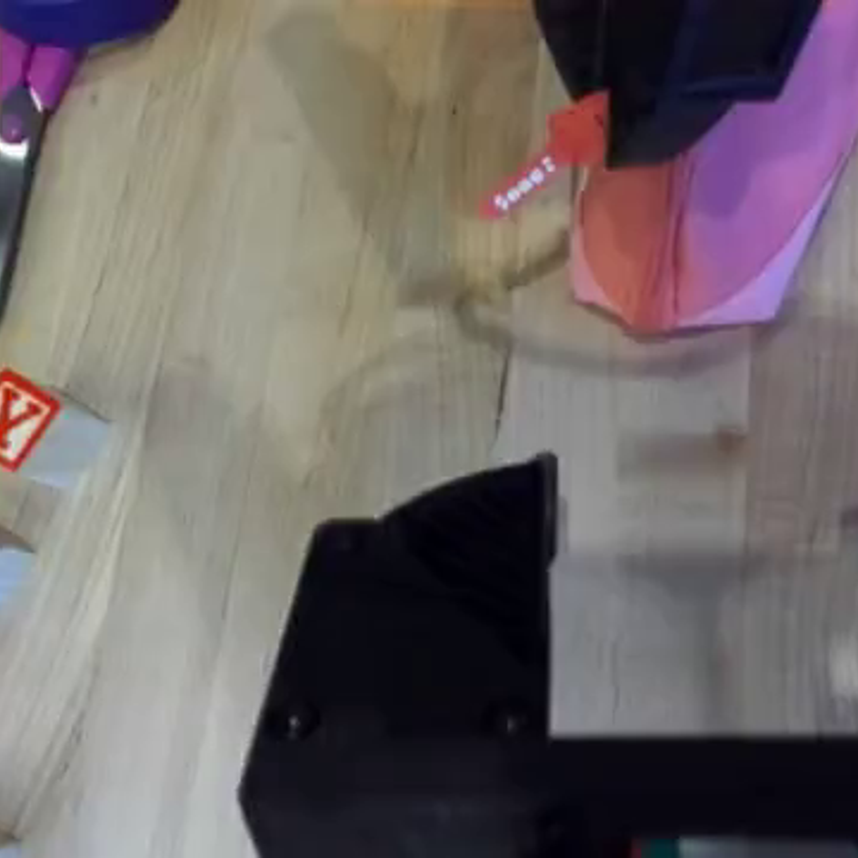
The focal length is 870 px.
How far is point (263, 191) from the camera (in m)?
0.360
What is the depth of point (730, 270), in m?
0.290
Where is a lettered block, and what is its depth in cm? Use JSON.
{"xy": [32, 430], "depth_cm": 30.5}
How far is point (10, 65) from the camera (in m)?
0.378
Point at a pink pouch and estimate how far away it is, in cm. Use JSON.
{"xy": [694, 225], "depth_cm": 26.9}
